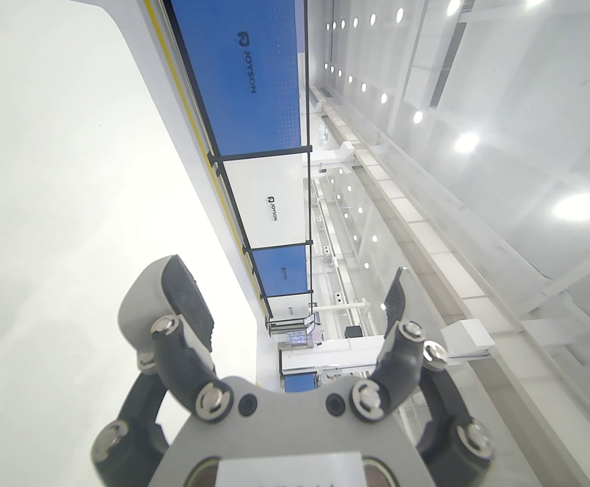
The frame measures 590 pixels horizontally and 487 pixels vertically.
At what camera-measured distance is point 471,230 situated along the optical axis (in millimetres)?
3554

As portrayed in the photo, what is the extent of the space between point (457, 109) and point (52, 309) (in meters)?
4.973

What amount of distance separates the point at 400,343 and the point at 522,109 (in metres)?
4.191

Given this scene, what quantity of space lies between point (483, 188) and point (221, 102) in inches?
154.53

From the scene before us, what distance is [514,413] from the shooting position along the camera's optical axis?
2751 mm

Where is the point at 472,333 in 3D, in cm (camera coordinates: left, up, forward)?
(-273.0, -114.4, 310.7)

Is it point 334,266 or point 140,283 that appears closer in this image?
point 140,283

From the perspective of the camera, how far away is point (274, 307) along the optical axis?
398.9 cm

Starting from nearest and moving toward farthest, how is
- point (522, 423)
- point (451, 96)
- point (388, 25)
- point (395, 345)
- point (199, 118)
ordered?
1. point (395, 345)
2. point (199, 118)
3. point (522, 423)
4. point (451, 96)
5. point (388, 25)

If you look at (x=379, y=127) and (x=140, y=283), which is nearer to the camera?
(x=140, y=283)

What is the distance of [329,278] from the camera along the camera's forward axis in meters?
5.800

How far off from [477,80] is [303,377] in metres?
5.753

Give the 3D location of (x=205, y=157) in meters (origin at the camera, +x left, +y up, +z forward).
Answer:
(0.890, 1.019, 2.112)

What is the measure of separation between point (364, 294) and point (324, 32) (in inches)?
338.97

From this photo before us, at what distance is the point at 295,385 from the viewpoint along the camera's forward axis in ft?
13.483

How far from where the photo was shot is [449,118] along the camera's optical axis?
3.524m

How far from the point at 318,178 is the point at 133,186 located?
7411mm

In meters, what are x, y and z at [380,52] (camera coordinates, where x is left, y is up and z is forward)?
(-2.075, 4.854, 4.819)

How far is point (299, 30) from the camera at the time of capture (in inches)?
64.39

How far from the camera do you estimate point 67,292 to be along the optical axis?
0.189 meters

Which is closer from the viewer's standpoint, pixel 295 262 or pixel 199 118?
pixel 199 118

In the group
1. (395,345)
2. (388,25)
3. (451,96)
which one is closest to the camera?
(395,345)

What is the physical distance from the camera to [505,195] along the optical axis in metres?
2.940
